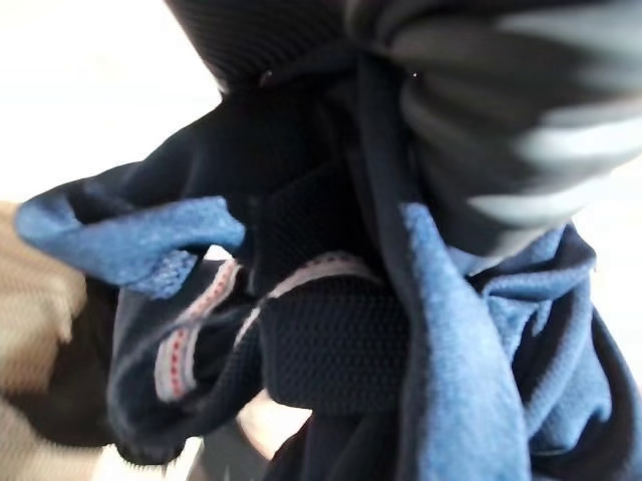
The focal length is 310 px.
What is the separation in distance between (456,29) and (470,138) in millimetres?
16

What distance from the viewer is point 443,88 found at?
0.05 m

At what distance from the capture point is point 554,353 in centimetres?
6.8

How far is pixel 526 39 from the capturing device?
4.2cm

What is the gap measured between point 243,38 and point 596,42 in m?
0.06

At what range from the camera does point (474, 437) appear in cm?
5.5

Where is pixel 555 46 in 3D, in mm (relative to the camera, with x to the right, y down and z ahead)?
(30, -28, 42)

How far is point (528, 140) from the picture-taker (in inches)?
1.98

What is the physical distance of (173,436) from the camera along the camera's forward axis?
6.5cm

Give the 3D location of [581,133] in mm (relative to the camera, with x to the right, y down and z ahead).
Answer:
(40, -20, 50)

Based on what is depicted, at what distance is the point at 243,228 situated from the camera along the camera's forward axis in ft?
0.21

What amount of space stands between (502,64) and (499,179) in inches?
0.72

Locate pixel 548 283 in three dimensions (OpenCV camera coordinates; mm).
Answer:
(48, 5, 69)

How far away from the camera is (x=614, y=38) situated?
4.0 centimetres

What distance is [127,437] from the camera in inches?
2.60

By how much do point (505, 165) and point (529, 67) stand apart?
15mm
